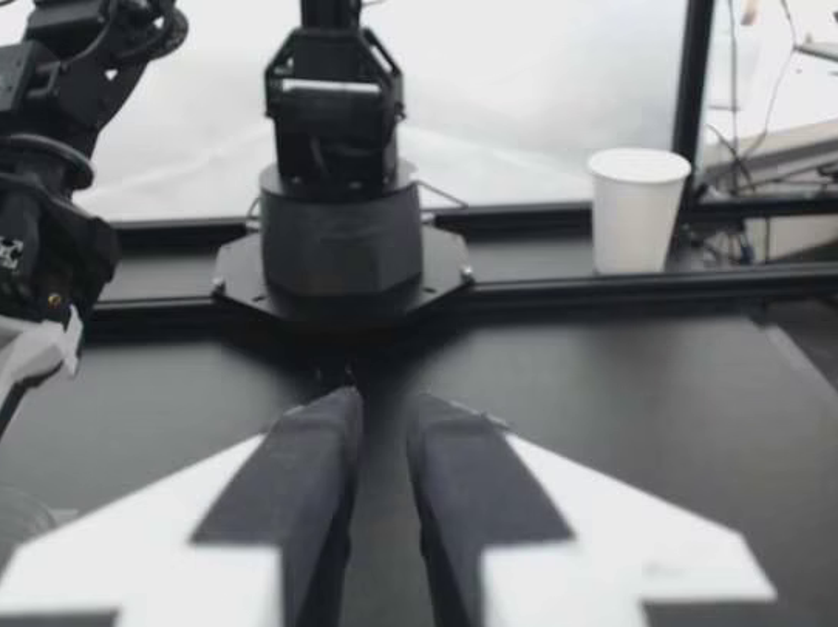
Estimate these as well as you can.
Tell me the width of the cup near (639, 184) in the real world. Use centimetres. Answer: Just about 6.1 centimetres.
